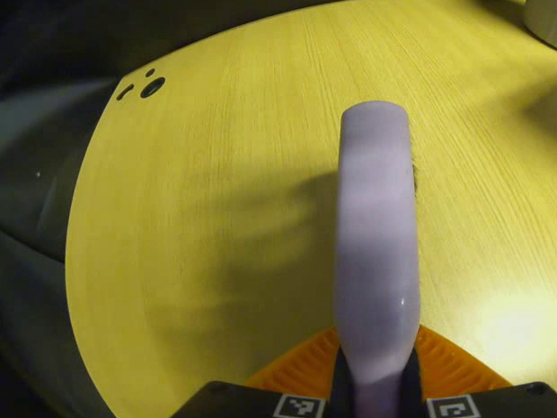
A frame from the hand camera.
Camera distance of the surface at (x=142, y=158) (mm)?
roughly 312mm
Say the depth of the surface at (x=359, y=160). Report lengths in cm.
roughly 11.9cm
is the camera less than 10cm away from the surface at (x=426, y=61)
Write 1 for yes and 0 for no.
0
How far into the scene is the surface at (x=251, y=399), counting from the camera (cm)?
roughly 7.5cm
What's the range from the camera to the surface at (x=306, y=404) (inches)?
roughly 2.8in
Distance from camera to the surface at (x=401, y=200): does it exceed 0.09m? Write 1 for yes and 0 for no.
1
